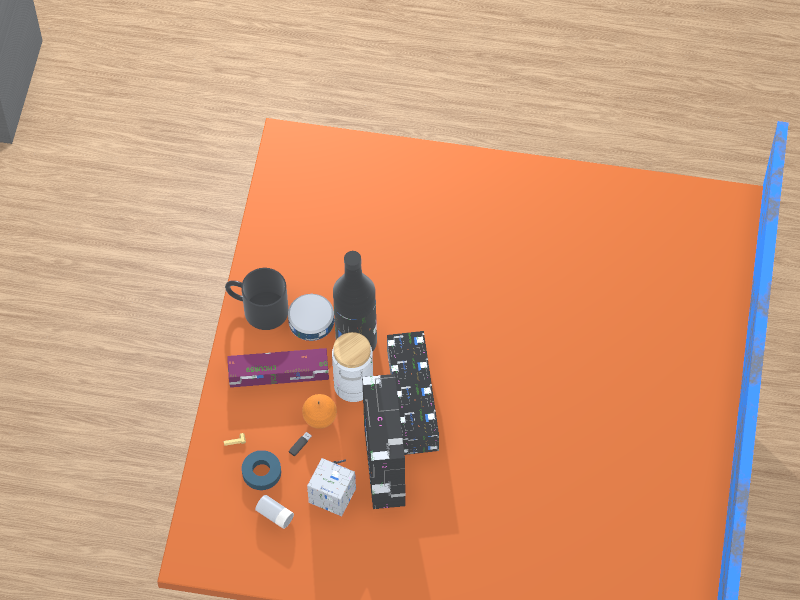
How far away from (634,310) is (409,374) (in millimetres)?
456

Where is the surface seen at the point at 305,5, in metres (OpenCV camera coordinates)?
(-0.235, -0.731, 5.983)

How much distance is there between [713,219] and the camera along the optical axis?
4.576 meters

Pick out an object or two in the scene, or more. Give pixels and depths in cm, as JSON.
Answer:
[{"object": "can", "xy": [311, 317], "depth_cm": 443.6}, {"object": "box", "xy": [331, 487], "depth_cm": 422.5}]

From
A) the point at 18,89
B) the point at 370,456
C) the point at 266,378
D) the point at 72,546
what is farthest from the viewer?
the point at 18,89

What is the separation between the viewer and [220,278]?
5.598 meters

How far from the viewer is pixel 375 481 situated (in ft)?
13.724

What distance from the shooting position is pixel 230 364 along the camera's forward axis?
4.383m

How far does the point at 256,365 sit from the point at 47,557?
110.2 centimetres

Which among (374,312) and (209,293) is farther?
(209,293)

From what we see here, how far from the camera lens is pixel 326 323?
4430 millimetres

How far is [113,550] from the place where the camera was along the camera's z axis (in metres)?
5.261

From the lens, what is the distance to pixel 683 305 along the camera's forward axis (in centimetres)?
448.4

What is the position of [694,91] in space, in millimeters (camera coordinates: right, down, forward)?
(715, -506, 5848)

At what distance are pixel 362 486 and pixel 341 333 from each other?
0.282 meters

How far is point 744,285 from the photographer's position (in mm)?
4504

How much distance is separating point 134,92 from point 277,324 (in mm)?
1561

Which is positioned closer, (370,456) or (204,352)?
(370,456)
